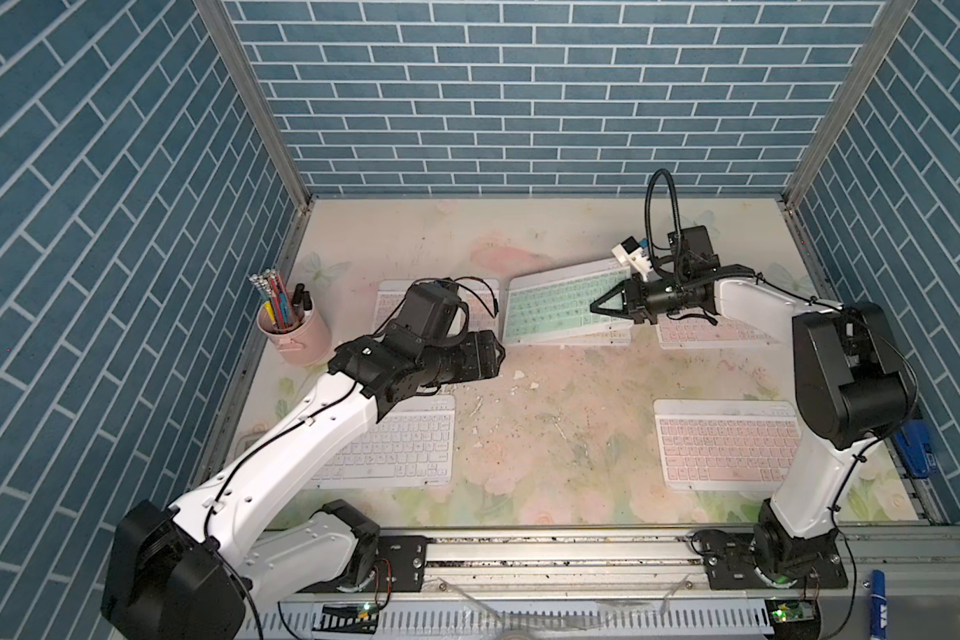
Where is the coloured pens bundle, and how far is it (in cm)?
(285, 312), 88.4 cm
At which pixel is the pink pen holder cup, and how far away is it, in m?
(308, 344), 0.908 m
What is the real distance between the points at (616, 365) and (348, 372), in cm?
56.2
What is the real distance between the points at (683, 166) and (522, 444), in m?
0.73
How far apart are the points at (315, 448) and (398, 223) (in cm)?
75.9
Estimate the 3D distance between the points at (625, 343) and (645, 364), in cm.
5.3
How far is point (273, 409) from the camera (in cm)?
90.9
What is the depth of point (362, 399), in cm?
51.7
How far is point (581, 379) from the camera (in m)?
0.95
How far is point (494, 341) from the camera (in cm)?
73.4
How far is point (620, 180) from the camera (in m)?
1.24
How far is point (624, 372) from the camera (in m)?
0.96
